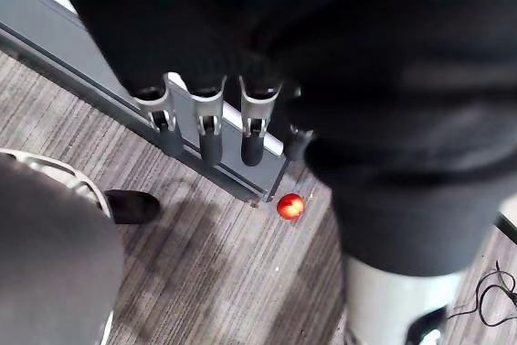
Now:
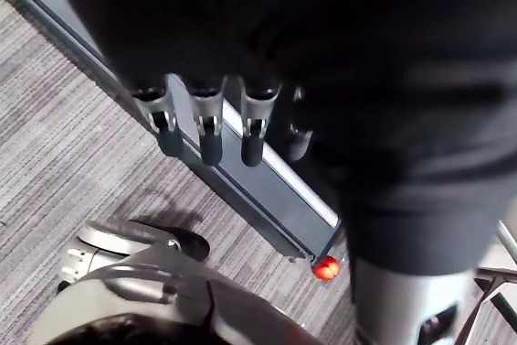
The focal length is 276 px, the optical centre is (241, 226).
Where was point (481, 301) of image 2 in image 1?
hidden
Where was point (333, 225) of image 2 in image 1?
[278, 153]
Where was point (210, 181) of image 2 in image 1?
[141, 132]
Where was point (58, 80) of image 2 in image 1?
out of view
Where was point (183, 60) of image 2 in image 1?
on the gripper
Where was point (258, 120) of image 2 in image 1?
on the gripper
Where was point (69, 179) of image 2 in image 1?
out of view
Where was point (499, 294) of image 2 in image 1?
hidden
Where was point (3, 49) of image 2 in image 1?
out of view
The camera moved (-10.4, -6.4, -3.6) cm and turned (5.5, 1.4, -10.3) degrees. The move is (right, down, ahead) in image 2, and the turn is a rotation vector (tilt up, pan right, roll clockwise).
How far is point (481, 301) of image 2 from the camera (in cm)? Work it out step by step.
In image 1: hidden, so can't triangulate
Depth ≈ 66.2 cm
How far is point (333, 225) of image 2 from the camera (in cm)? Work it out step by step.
In image 1: (278, 153)
Lens distortion: small
Corrected for the turn = (278, 153) rotated by (-5.5, -1.4, 10.3) degrees = (280, 188)
Parallax in x = 280 - 333 = -53 px
Pixels from centre = 280 - 241 = 39 px
Depth = (focal length * move right - pixels from centre * move ahead) / parallax = (276 * (-10.4) - 39 * (-3.6)) / (-53) = (-2870.4 - (-140.4)) / (-53) = -2730 / (-53) = 51.5 cm
